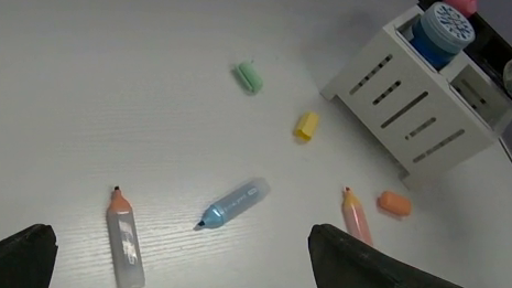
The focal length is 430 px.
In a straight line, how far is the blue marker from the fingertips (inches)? 12.5
